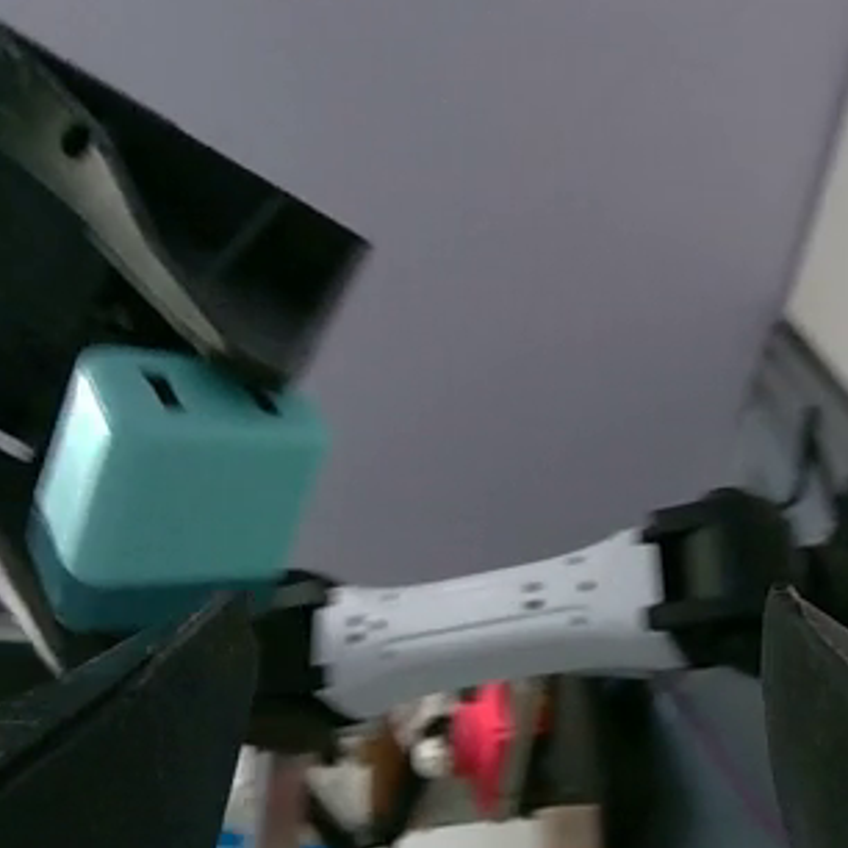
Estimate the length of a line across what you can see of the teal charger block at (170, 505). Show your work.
True size ≈ 4.3 cm
Edge pixels: (45, 463), (290, 545)
Apparent size = √((290 - 45)² + (545 - 463)²) = 258 px
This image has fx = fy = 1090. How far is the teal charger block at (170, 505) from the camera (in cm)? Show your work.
Distance = focal length × true size / apparent size = 1090 × 4.3 / 258 = 18.2 cm
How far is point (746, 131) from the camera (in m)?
0.752
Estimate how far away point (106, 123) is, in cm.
23.3
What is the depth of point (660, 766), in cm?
97.4
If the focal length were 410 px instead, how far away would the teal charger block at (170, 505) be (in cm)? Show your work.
Distance = focal length × true size / apparent size = 410 × 4.3 / 258 = 6.8 cm
